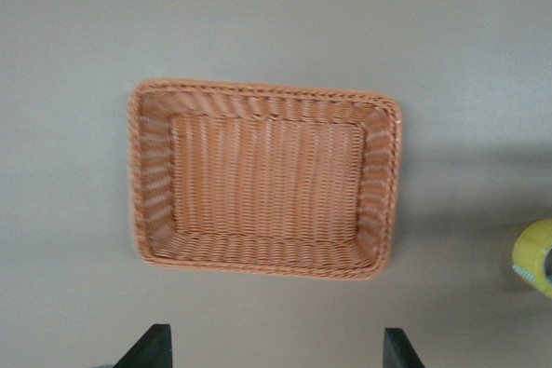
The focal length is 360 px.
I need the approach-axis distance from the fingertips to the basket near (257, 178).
36.8 cm.
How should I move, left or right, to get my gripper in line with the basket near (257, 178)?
Left.
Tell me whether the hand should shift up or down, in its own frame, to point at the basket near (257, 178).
Up.
